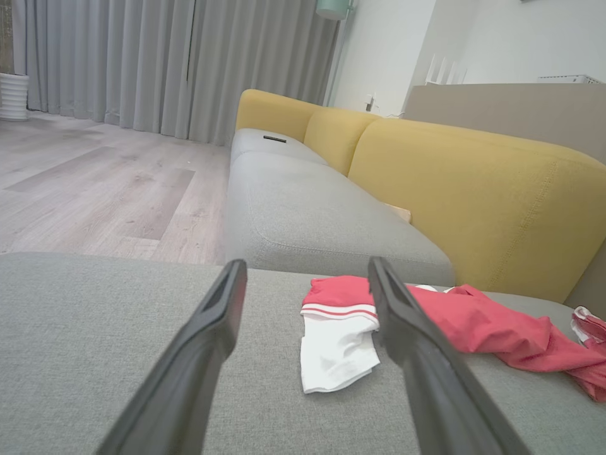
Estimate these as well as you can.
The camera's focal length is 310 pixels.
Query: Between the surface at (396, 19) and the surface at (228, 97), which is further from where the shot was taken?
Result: the surface at (228, 97)
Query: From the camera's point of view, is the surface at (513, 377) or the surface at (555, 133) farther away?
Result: the surface at (555, 133)
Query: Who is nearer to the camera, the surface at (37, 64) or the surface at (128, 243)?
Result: the surface at (128, 243)
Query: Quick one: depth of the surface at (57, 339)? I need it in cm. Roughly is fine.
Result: 26 centimetres
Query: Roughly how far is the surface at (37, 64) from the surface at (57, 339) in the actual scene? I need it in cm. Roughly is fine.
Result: 404 centimetres
